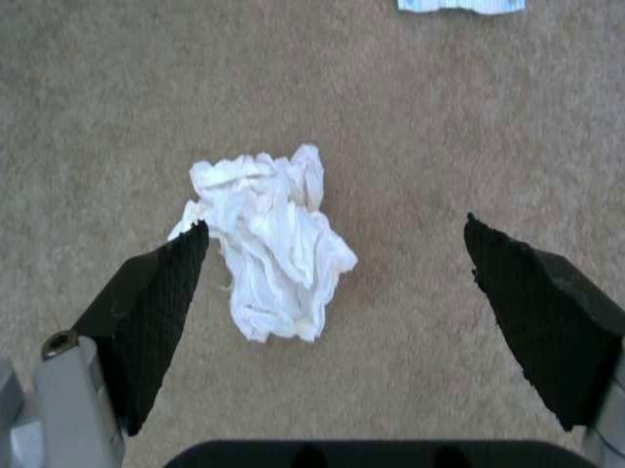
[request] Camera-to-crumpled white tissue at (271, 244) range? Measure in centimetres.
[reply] Looking through the camera, the crumpled white tissue at (271, 244) is about 20.2 cm away.
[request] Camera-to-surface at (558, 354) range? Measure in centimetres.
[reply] Looking through the camera, the surface at (558, 354) is about 8.1 cm away.
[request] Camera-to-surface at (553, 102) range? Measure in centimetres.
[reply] Looking through the camera, the surface at (553, 102) is about 23.7 cm away.
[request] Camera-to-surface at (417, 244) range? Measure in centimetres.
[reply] Looking through the camera, the surface at (417, 244) is about 22.8 cm away.
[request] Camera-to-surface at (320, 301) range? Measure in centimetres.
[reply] Looking through the camera, the surface at (320, 301) is about 20.2 cm away.
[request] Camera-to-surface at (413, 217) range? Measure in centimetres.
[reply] Looking through the camera, the surface at (413, 217) is about 22.8 cm away.
